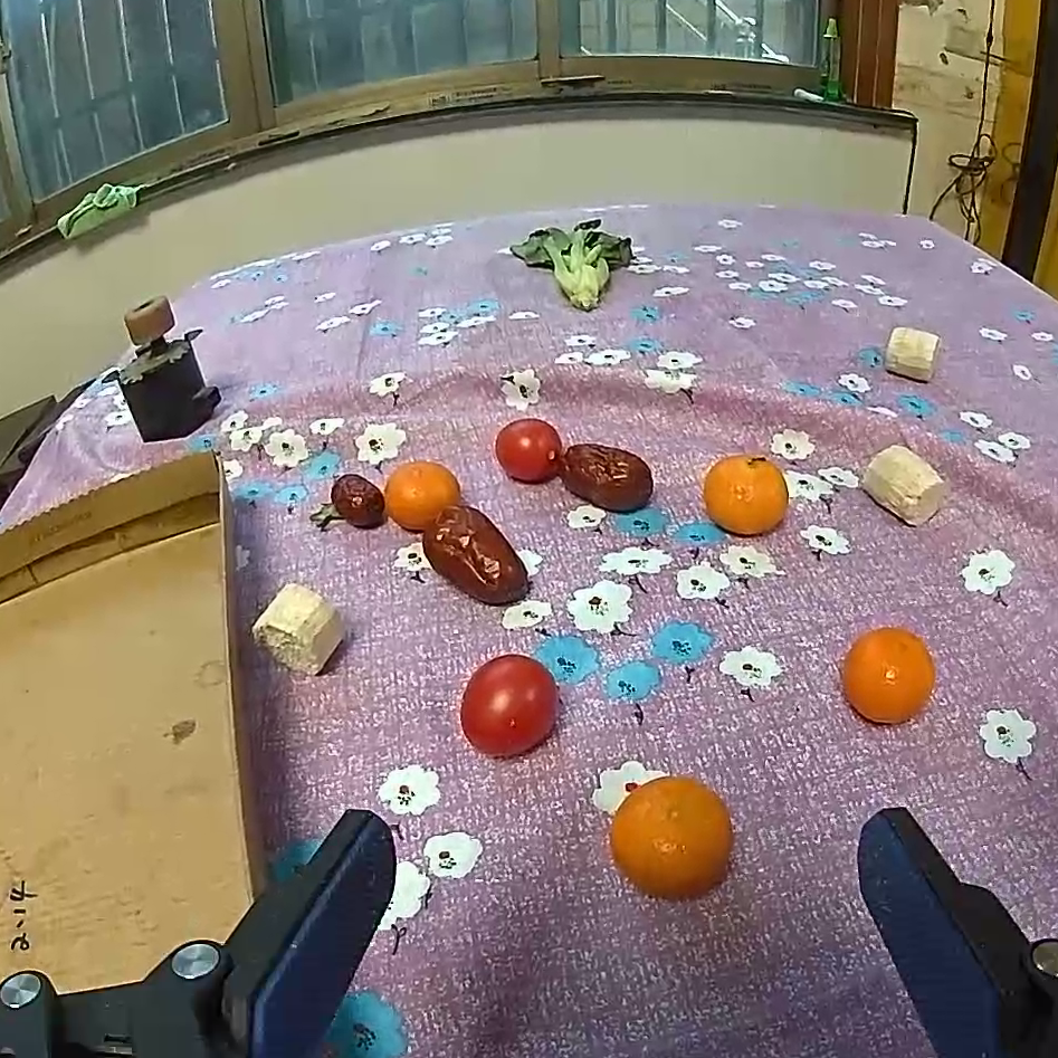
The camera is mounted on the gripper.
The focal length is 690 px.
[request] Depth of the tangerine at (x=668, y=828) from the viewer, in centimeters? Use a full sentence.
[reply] From the lens, the tangerine at (x=668, y=828) is about 17.6 centimeters away.
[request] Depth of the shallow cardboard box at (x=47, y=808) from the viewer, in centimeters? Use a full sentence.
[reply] From the lens, the shallow cardboard box at (x=47, y=808) is about 18.8 centimeters away.
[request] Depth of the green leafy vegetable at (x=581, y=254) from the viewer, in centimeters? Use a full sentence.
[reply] From the lens, the green leafy vegetable at (x=581, y=254) is about 49.3 centimeters away.
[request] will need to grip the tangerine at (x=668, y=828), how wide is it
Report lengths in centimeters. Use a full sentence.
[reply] The tangerine at (x=668, y=828) is roughly 3.2 centimeters across.
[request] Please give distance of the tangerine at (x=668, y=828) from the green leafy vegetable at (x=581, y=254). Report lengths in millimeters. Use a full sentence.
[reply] Between the tangerine at (x=668, y=828) and the green leafy vegetable at (x=581, y=254), the distance is 477 millimeters.
